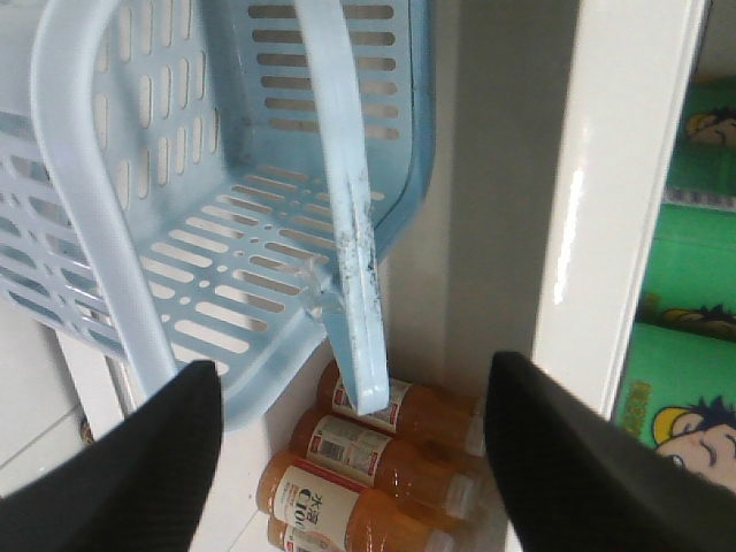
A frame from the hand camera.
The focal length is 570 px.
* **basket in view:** 1
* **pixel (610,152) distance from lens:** 0.175 m
